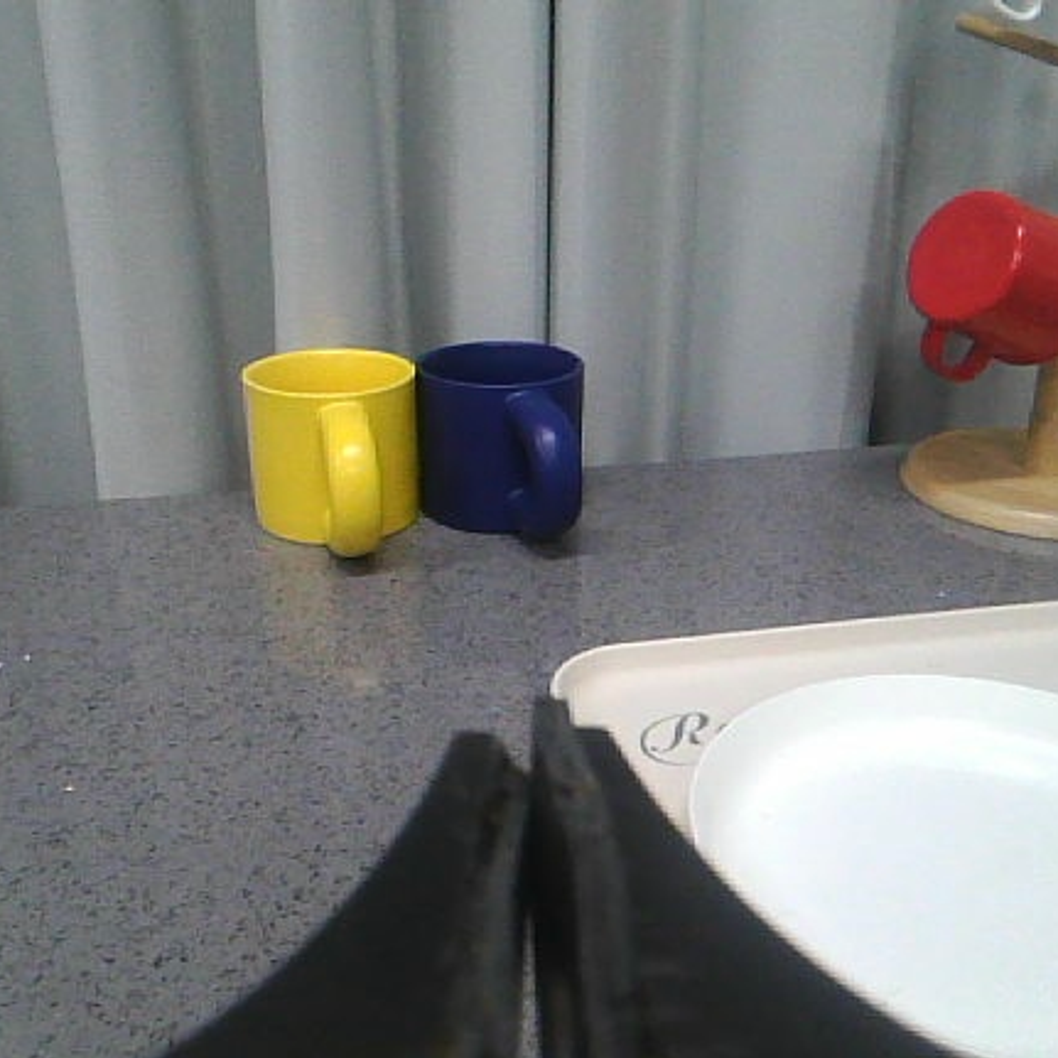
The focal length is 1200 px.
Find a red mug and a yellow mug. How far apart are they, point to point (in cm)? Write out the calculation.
Red mug: at (1010, 276), depth ~ 55.3 cm
Yellow mug: at (335, 452), depth ~ 56.5 cm
Offset across the image ~ 32.1 cm
Depth offset = 56.5 - 55.3 = 1.2 cm
Distance = sqrt(offset across the image**2 + depth offset**2) = sqrt(32.1**2 + 1.2**2) = 32.1 cm
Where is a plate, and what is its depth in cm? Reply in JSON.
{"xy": [1039, 877], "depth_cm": 37.5}
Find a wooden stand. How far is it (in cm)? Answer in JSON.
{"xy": [1044, 479], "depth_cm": 66.1}
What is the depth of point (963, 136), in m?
0.699
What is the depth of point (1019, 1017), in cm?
32.5
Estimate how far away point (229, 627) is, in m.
0.534
